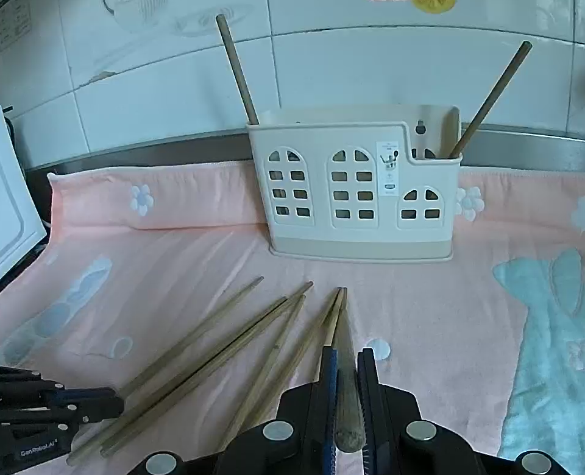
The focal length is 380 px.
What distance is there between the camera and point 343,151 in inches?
12.38

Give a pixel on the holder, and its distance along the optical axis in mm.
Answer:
(356, 192), 333 mm

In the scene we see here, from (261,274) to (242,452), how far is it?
30.6 centimetres

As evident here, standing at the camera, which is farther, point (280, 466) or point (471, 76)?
point (471, 76)

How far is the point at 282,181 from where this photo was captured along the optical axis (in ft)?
1.159

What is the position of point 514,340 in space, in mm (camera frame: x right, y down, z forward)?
(173, 80, 249)

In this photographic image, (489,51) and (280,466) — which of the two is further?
(489,51)

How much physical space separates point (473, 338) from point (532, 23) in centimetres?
32.4

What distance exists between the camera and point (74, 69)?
45.4cm

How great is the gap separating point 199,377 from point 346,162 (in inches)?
8.47

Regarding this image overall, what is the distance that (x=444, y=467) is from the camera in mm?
58

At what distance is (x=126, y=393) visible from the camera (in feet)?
0.871

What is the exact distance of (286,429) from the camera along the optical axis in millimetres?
76

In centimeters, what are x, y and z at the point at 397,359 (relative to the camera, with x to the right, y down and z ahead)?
(7.7, 9.0, 25.9)

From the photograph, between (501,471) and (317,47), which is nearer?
(501,471)

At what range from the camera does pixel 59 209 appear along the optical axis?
20.28 inches

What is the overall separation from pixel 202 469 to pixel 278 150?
295mm

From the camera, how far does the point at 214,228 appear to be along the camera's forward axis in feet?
1.523
